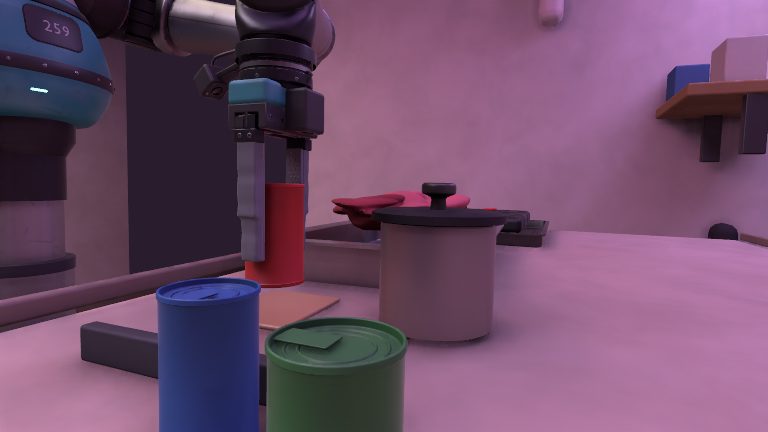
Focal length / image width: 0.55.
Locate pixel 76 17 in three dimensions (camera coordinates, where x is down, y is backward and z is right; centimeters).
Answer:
(-26.4, -57.7, -40.9)

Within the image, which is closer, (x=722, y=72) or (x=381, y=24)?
(x=722, y=72)

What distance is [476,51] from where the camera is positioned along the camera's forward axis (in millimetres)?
2419

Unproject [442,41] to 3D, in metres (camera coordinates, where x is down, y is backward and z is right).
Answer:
(-0.998, -2.486, 0.335)

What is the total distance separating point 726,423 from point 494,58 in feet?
7.747

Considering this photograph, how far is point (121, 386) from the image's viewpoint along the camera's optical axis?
0.312 meters

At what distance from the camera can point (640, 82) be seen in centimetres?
213.6

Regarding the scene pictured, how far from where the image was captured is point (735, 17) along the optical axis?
198.3 cm

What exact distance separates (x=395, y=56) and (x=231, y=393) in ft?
8.512

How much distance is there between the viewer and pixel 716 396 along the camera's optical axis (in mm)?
317

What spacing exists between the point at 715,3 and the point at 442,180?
59.63 inches

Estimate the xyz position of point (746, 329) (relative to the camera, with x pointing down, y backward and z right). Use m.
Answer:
(0.124, -0.476, 0.397)

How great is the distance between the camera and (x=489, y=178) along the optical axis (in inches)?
95.72

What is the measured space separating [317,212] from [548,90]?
1.557m

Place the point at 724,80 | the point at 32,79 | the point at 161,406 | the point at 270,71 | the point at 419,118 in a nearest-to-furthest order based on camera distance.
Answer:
the point at 161,406 < the point at 270,71 < the point at 32,79 < the point at 724,80 < the point at 419,118

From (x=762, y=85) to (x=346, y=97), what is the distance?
1994 mm

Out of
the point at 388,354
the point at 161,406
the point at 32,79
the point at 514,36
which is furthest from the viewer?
the point at 514,36

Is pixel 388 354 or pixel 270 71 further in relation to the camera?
pixel 270 71

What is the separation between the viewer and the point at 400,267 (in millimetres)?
415

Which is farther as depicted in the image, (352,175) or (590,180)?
(352,175)

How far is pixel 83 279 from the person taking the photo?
381.1cm

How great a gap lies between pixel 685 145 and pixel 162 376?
2.462 meters

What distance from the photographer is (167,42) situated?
27.17 inches
